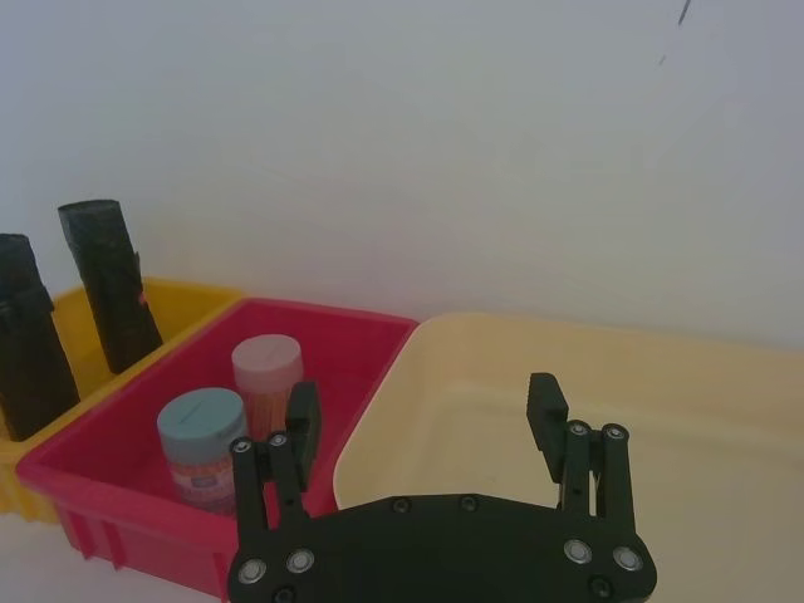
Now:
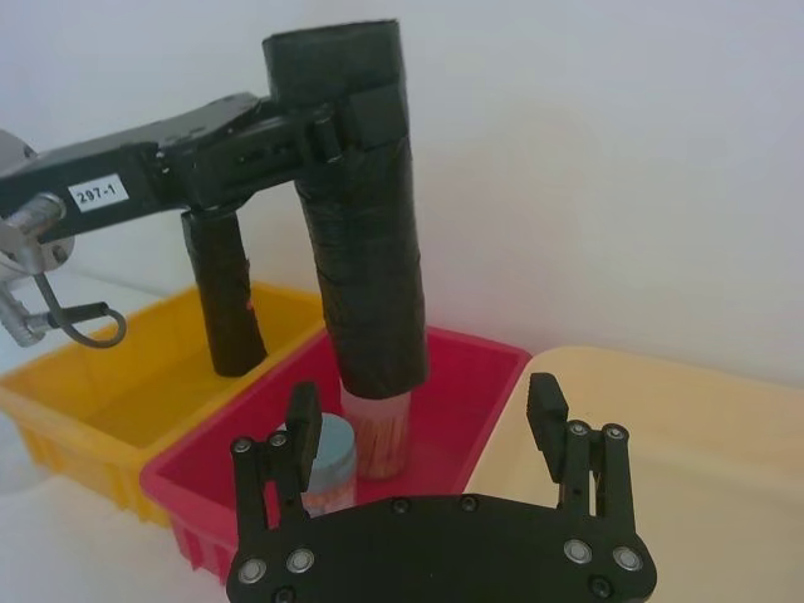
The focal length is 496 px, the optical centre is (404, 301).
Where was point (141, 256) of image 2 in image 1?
hidden
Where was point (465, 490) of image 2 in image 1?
[346, 443]
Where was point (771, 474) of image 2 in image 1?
[628, 410]
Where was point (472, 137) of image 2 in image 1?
[351, 122]
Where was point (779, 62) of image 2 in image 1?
[602, 50]
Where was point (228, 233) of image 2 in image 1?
[113, 225]
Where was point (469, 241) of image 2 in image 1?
[357, 222]
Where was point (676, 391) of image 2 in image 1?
[547, 346]
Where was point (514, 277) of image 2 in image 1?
[401, 253]
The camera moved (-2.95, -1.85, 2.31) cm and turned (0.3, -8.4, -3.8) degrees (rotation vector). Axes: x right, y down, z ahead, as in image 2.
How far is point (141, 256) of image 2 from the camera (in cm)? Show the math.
Match in image 1: hidden, so can't triangulate
Estimated depth ≈ 64.5 cm
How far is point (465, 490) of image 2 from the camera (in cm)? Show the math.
Match in image 1: (346, 443)
Lens distortion: small
With the camera's turn undone = (346, 443) rotated by (-0.3, 8.4, 3.8) degrees = (410, 443)
Disparity in x = 410 - 465 = -55 px
Pixels from centre = 410 - 404 = 6 px
Depth = (focal length × move right - pixels from centre × move ahead) / disparity = (496 × (-2.95) - 6 × 2.31) / (-55) = (-1463.2 - 13.86) / (-55) = -1477.06 / (-55) = 26.9 cm
